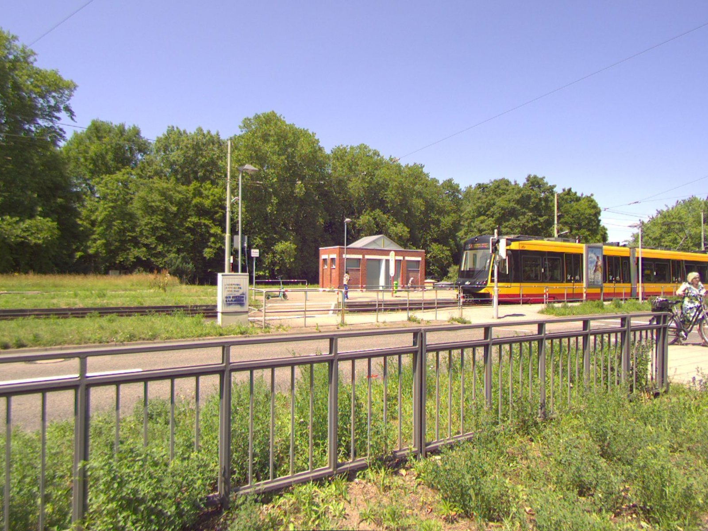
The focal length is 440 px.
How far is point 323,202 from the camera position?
213 ft

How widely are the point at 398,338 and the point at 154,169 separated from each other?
55179mm

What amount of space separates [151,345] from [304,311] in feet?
21.4

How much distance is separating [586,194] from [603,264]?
5657 cm

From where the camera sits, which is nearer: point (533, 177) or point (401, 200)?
point (533, 177)

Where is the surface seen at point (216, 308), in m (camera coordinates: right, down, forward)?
(-3.58, 1.06, 11.14)

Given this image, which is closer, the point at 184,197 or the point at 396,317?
the point at 396,317

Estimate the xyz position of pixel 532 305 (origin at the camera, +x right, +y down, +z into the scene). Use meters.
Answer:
(7.87, 1.68, 19.66)

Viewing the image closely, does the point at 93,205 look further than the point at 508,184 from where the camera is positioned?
No

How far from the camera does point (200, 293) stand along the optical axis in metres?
23.6

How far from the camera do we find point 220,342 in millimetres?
9880

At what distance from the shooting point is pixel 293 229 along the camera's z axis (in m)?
60.0

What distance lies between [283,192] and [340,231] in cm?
1572

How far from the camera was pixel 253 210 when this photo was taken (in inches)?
2088

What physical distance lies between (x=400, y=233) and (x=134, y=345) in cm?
6196

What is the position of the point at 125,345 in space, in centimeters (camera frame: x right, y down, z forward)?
(-493, 165, 914)

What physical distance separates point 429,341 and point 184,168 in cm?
5440

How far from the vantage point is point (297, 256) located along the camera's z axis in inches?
2551

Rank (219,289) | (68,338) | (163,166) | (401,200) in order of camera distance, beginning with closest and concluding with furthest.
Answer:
(68,338) < (219,289) < (163,166) < (401,200)

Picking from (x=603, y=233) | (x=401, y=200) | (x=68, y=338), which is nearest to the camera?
(x=68, y=338)

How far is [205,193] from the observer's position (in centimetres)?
5145

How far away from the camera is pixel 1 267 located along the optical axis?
115ft

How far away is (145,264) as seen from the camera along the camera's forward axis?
47516 millimetres
